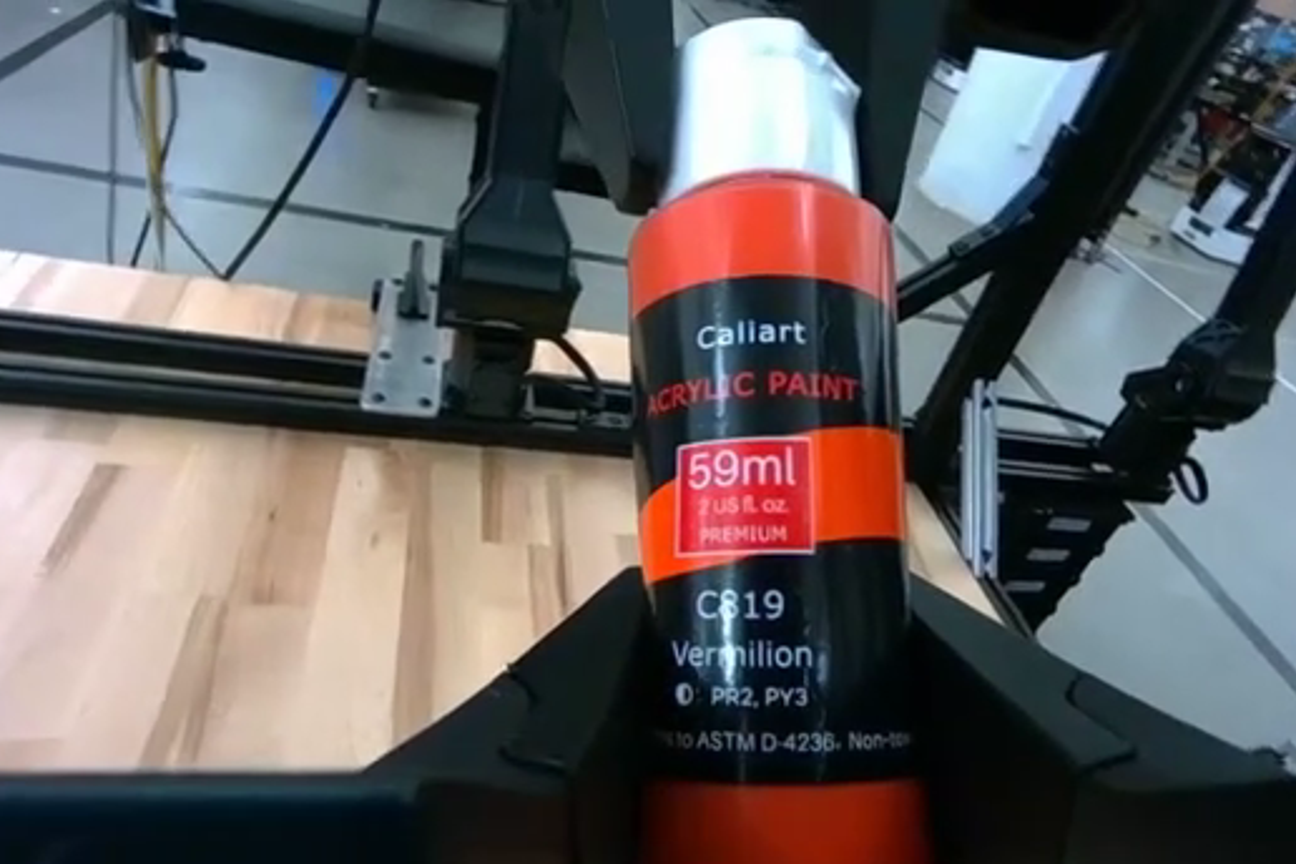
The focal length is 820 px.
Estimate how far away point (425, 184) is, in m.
2.868
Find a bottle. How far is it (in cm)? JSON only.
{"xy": [779, 789], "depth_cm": 7.6}
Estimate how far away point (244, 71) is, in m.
3.221
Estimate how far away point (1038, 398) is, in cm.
280.4
